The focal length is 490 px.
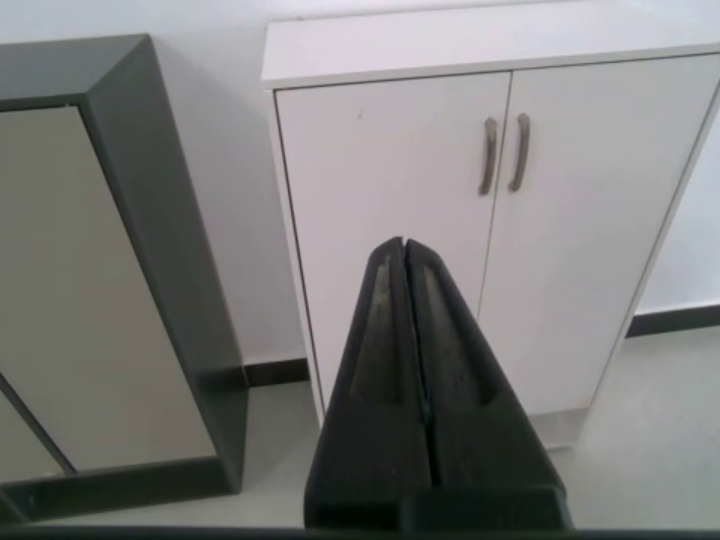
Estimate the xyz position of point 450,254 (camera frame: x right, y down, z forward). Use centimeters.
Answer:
(10.5, -1.8, 56.8)

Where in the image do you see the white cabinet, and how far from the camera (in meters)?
(488, 210), 0.539 meters

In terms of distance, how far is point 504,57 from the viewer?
0.455 meters

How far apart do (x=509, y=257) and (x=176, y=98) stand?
492 mm

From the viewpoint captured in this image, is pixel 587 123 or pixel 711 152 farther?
pixel 711 152

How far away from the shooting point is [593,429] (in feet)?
2.894

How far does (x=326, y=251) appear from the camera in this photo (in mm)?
549

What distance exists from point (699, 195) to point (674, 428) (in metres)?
0.426

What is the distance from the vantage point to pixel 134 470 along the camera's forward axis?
746mm

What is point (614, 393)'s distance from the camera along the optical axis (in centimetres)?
93.6

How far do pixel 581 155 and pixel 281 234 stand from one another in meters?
0.473

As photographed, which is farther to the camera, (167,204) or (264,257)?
(264,257)

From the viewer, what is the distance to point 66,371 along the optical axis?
0.608 meters

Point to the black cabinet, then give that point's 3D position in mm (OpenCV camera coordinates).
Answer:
[36,270], at (-344, 1, 521)

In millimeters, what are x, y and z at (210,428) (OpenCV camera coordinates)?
(-218, 231, 711)

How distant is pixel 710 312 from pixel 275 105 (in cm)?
106.3

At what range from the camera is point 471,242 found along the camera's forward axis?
561mm

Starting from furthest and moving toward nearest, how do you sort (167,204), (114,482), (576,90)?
(114,482)
(167,204)
(576,90)

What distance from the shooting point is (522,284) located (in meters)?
0.612
